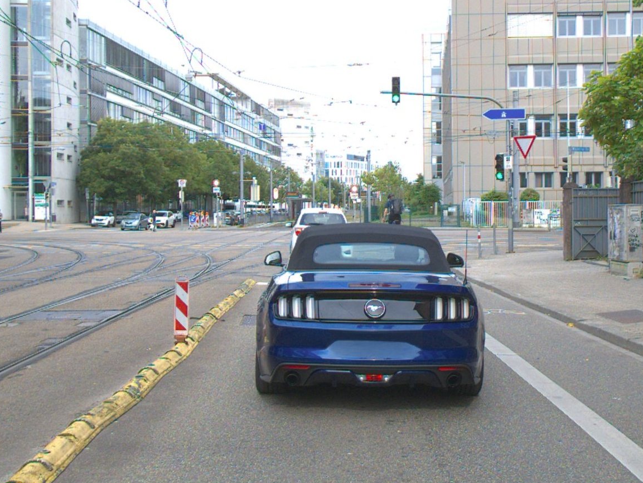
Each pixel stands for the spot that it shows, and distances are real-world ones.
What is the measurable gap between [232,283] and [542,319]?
24.3 ft

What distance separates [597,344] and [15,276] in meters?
14.9

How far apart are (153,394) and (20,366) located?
2202 millimetres

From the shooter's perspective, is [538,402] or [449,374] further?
[538,402]

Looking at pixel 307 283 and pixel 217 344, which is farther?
pixel 217 344

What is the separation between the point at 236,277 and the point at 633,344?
11106mm

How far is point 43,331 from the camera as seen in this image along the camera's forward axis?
11.6 meters

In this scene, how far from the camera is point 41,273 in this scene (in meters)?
22.5

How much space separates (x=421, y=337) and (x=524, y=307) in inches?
339

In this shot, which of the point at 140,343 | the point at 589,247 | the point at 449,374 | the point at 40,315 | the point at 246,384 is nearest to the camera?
the point at 449,374

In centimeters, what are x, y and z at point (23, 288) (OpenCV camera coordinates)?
(-597, 88, 1846)

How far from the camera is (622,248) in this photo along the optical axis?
1807cm

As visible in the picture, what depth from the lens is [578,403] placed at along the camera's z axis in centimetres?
731

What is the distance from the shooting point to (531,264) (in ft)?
74.6

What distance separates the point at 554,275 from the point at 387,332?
1338 cm

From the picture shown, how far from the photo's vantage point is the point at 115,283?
19266 mm

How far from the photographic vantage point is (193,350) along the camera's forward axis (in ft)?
32.3

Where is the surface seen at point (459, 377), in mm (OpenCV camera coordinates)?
(1006, 945, 6569)

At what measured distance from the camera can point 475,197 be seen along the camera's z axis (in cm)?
7616

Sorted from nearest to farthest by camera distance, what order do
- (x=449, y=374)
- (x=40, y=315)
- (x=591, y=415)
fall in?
(x=449, y=374)
(x=591, y=415)
(x=40, y=315)

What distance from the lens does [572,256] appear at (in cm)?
2315

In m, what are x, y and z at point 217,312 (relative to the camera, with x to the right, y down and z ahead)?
(-1.47, 0.96, 12.85)

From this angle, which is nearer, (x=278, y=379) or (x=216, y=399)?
(x=278, y=379)
